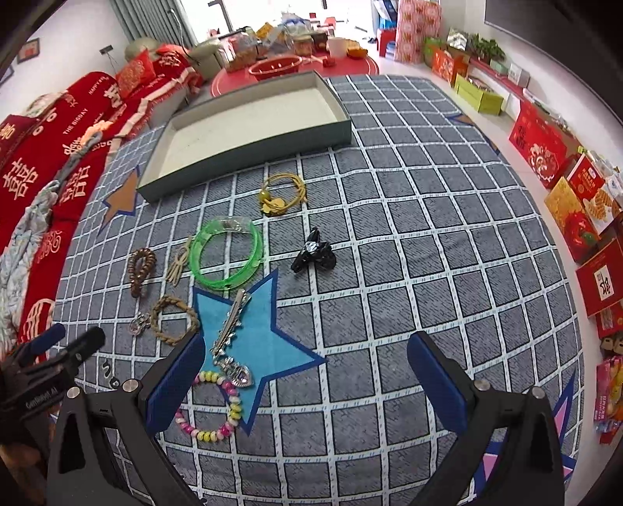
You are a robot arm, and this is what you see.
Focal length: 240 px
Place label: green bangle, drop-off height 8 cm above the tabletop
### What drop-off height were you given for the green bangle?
The drop-off height given is 8 cm above the tabletop.

### From this vantage point, how far off is the shallow grey box seen at (249, 117)? Measure in cm.
32.5 cm or so.

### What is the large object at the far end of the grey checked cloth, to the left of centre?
A shallow, open grey box

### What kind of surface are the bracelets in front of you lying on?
They are on a table covered with a dark grey cloth that has a pale grid pattern and stars.

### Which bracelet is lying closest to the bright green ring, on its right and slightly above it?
The yellow one

### Give me the depth of the point seen at (230, 331). Measure in cm.
It's 18.6 cm away.

